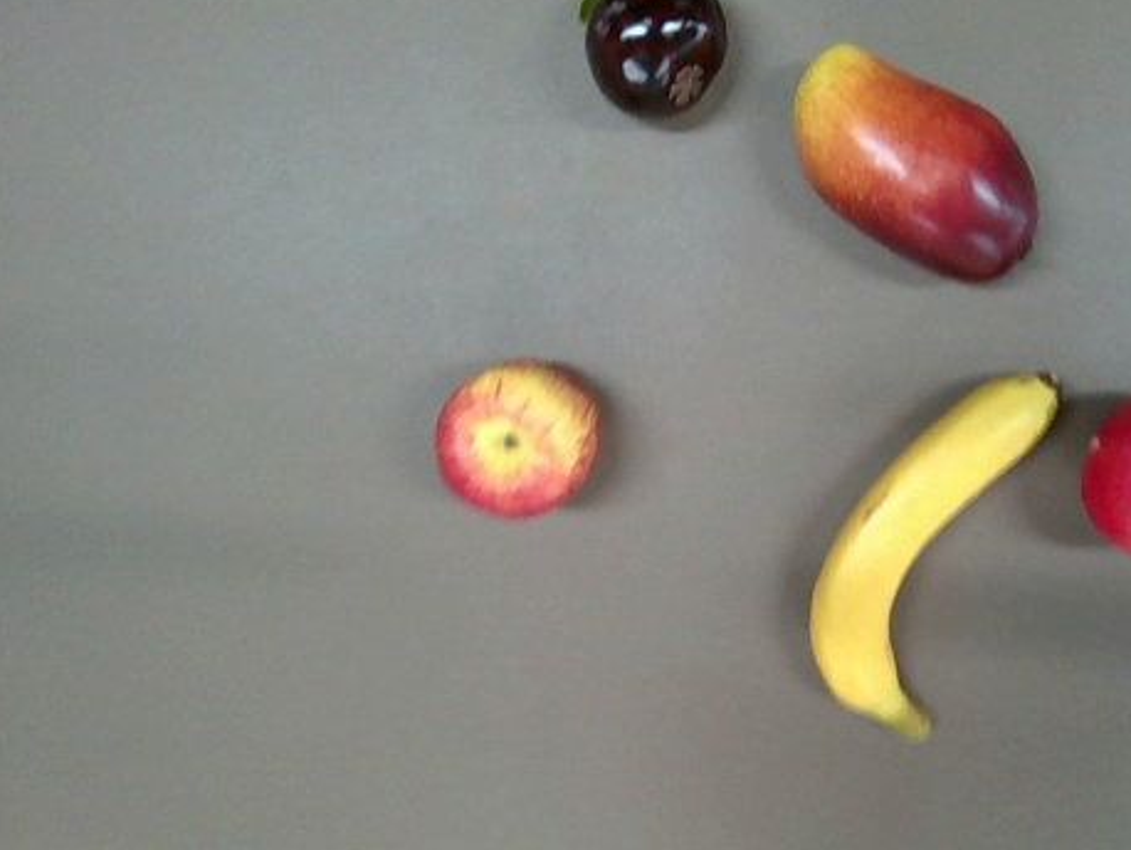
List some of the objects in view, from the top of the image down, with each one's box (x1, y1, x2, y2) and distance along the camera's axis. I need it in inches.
1. red yellow apple: [795, 42, 1040, 282], 15.4 in
2. red yellow apple: [435, 358, 600, 519], 16.7 in
3. yellow banana: [810, 373, 1059, 741], 17.1 in

